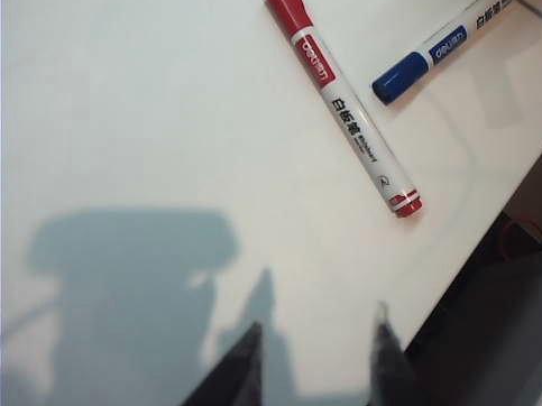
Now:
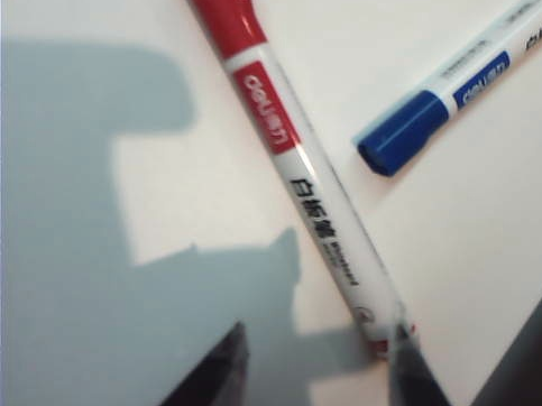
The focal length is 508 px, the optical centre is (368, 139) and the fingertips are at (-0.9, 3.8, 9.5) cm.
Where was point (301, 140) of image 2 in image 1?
[335, 77]
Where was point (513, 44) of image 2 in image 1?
[467, 21]
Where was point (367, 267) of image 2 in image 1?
[382, 151]
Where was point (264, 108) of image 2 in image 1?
[313, 60]
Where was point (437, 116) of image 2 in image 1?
[419, 65]
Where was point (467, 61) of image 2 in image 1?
[439, 33]
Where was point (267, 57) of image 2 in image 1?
[314, 33]
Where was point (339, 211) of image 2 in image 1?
[361, 118]
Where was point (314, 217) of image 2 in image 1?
[347, 121]
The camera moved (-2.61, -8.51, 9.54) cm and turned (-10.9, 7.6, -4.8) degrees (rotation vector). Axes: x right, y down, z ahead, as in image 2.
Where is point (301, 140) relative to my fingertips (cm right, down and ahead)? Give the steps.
Match in image 1: (335, 77)
Lens distortion: small
With the camera's turn undone = (335, 77) rotated by (10.9, -7.6, 4.8) degrees = (273, -32)
Parallax in y = -32 - 140 = -172 px
Pixels from centre = -32 - 139 = -171 px
Depth = (focal length · move down - pixels from centre · move ahead) / parallax = (508 · (-8.51) - (-171) · 9.54) / (-172) = (-4323.08 - (-1631.34)) / (-172) = -2691.74 / (-172) = 15.6 cm
Right of the camera = (x - centre x) · depth / focal length = (301 - 368) · 15.6 / 508 = -2.1 cm
Down from the camera = (y - centre y) · depth / focal length = (140 - 139) · 15.6 / 508 = 0.0 cm
From the fingertips = (right, down, depth) - fingertips = (-2.1, 0.0, 15.6) - (-0.9, 3.8, 9.5) = (-1.2, -3.8, 6.1) cm
Between the fingers? no
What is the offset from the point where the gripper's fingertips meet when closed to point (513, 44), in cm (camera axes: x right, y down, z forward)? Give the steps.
Match in image 1: (467, 21)
Lens distortion: small
With the camera's turn undone = (467, 21) rotated by (10.9, -7.6, 4.8) degrees = (416, -77)
Parallax in y = -77 - 44 = -121 px
Pixels from centre = -77 - 139 = -216 px
Depth = (focal length · move down - pixels from centre · move ahead) / parallax = (508 · (-8.51) - (-216) · 9.54) / (-121) = (-4323.08 - (-2060.64)) / (-121) = -2262.44 / (-121) = 18.7 cm
Right of the camera = (x - centre x) · depth / focal length = (513 - 368) · 18.7 / 508 = 5.3 cm
Down from the camera = (y - centre y) · depth / focal length = (44 - 139) · 18.7 / 508 = -3.5 cm
From the fingertips = (right, down, depth) - fingertips = (5.3, -3.5, 18.7) - (-0.9, 3.8, 9.5) = (6.2, -7.3, 9.2) cm
Between the fingers? no
